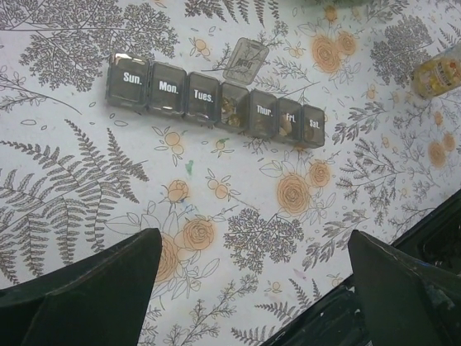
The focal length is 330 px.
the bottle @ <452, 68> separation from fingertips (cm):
39.6
